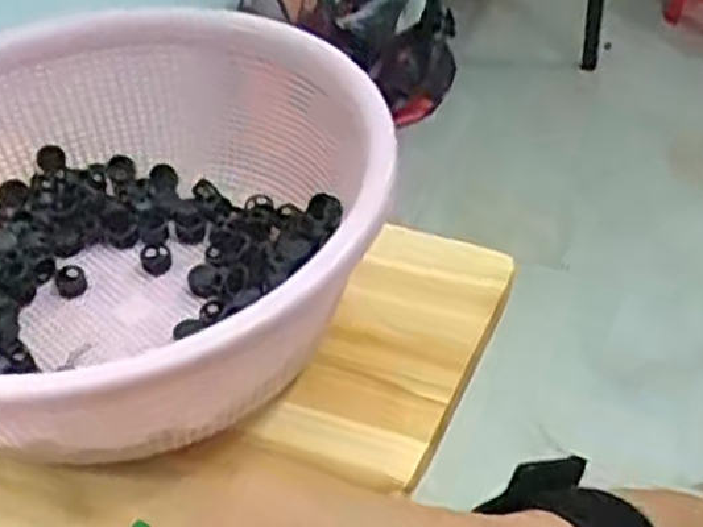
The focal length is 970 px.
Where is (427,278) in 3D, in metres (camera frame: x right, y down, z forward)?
(0.041, 0.009, 0.528)

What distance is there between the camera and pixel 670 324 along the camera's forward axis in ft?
5.32

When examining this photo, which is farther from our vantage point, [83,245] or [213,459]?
[83,245]

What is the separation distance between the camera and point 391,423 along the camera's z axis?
457mm

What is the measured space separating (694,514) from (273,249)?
0.29m

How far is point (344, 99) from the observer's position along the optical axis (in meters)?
0.50

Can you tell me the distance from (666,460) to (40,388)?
1.19 meters

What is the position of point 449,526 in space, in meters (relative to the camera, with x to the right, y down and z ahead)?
(0.023, 0.061, 0.222)

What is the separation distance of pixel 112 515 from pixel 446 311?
198 mm

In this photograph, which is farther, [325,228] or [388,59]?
[388,59]

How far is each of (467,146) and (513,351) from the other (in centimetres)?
68.7

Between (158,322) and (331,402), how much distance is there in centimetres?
10.7

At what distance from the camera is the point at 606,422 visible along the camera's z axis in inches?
53.84

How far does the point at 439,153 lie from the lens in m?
1.96

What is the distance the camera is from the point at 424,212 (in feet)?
6.71

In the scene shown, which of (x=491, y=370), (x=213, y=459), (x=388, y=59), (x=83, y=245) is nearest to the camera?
(x=213, y=459)

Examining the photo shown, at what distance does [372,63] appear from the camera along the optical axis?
202.6 cm

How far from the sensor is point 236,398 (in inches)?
16.87

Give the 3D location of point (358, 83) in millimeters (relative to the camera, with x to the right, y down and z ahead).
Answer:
(3, -89, 492)

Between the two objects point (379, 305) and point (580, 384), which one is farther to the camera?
point (580, 384)

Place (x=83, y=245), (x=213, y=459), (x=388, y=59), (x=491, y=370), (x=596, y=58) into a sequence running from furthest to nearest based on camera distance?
(x=596, y=58), (x=388, y=59), (x=491, y=370), (x=83, y=245), (x=213, y=459)

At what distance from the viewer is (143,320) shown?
0.51 meters

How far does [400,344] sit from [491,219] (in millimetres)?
1657
